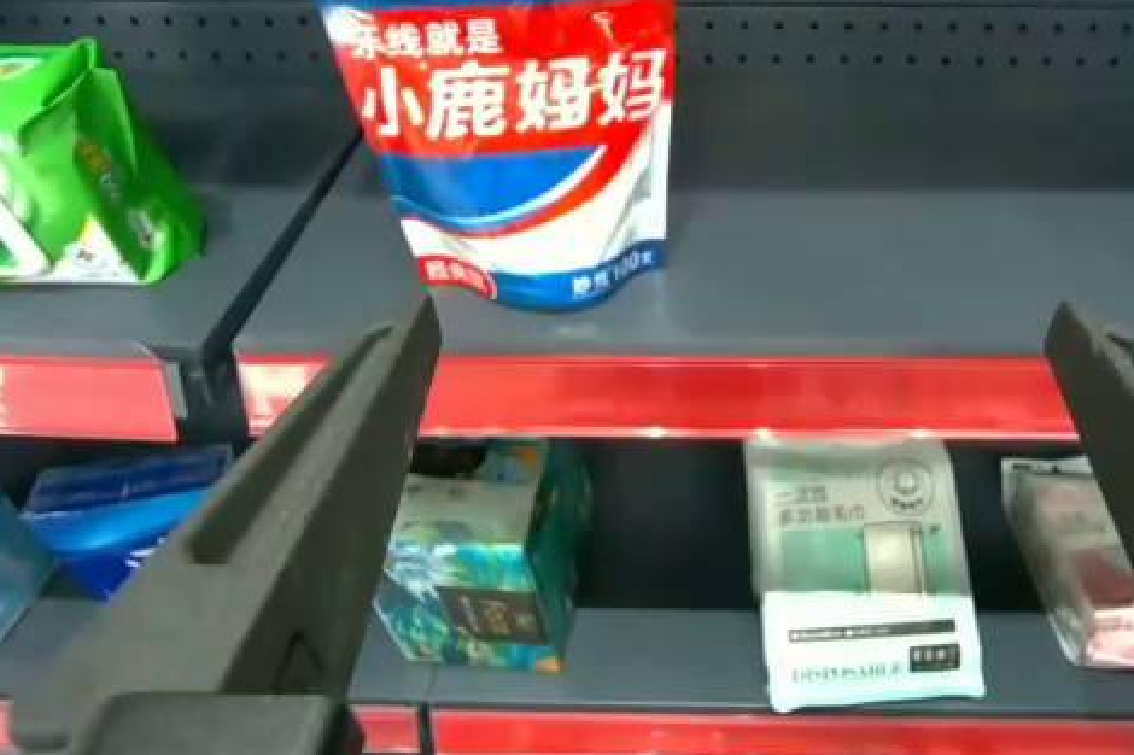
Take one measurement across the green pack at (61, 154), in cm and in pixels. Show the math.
Actual span ≈ 12.5 cm
Edges: (61, 44), (61, 281)
Span in pixels = 281 - 44 = 237 px
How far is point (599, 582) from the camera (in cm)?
75.5
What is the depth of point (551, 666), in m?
0.689
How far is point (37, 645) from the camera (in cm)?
76.5
